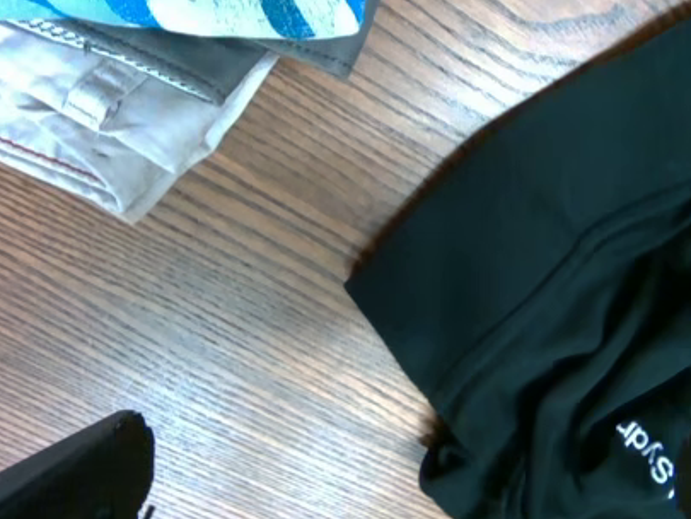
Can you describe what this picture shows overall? Several pieces of fabric or clothing lie on a wood-grained surface. A black garment with white lettering is on the right, and pale, grey and blue patterned fabrics are stacked at the upper left. A dark piece that is probably part of the gripper pokes in at the lower left.
Range to the point at (690,246)? 19cm.
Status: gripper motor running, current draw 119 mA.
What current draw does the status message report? 119 mA
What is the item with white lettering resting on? It is resting on a brown wood-grained surface.
